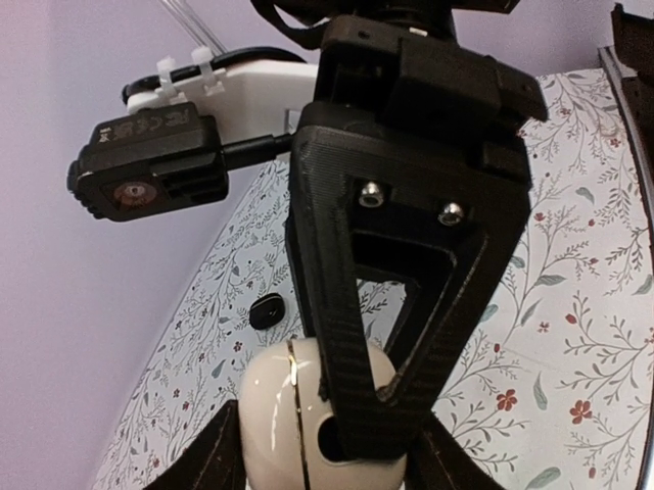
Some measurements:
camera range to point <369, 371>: 74mm
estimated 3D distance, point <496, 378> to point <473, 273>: 227mm
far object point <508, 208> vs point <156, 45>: point <156, 45>
